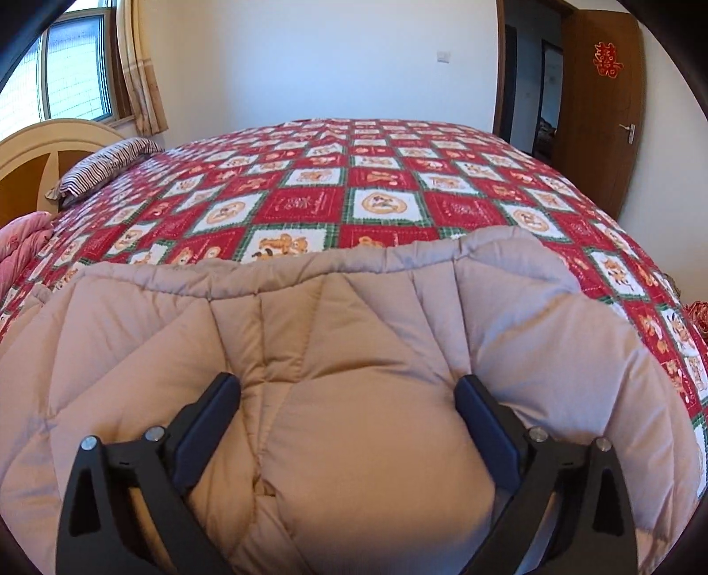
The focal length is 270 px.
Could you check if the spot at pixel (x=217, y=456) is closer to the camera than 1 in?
no

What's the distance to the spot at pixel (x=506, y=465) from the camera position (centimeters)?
about 6.2 cm

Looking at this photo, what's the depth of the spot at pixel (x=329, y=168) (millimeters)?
about 402 mm

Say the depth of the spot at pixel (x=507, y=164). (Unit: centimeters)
about 45.6 cm

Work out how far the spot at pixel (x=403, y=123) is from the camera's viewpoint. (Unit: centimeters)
about 85.8 cm

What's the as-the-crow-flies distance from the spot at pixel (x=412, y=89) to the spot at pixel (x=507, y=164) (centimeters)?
about 157.6 cm

